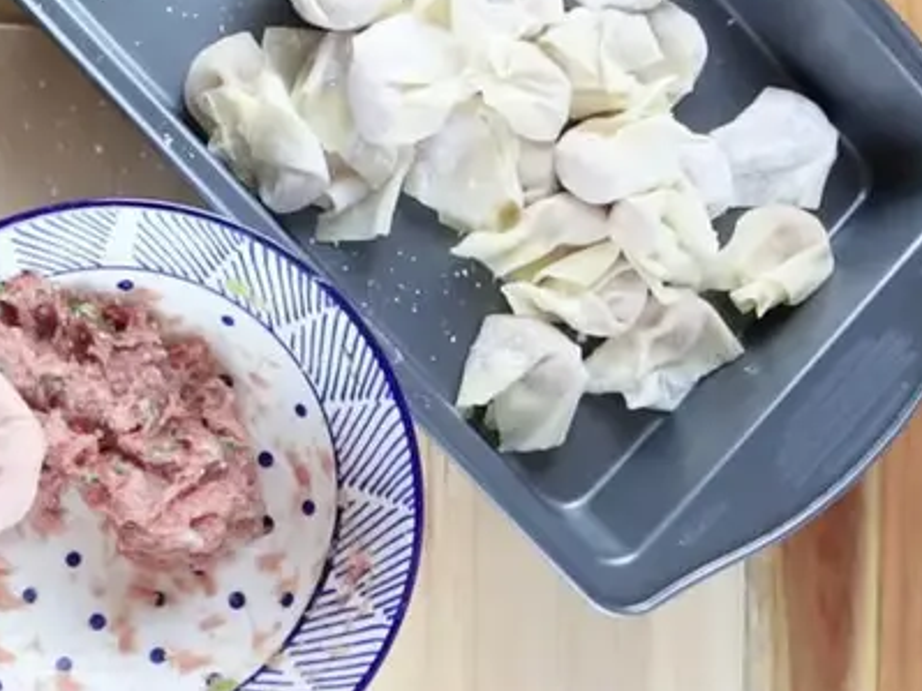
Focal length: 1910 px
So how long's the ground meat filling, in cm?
Around 14.6 cm long.
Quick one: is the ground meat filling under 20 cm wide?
yes
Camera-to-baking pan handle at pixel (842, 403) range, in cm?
Depth: 80.8 cm.
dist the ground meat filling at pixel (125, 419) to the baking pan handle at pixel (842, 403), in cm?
30.3 cm or so.
